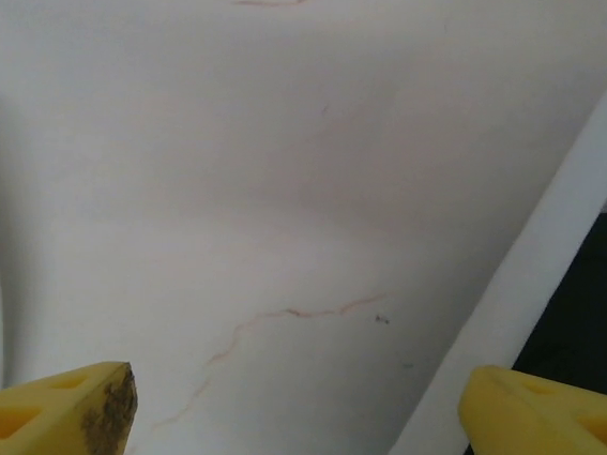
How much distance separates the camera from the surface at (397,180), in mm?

214 millimeters, roughly.

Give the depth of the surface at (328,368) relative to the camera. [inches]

Maybe 7.6 inches.

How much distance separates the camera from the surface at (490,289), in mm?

Roughly 202 millimeters.

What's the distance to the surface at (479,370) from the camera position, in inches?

That's 3.6 inches.

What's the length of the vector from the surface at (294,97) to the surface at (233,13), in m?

Estimated: 0.061 meters.

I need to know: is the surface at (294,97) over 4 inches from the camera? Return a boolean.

True

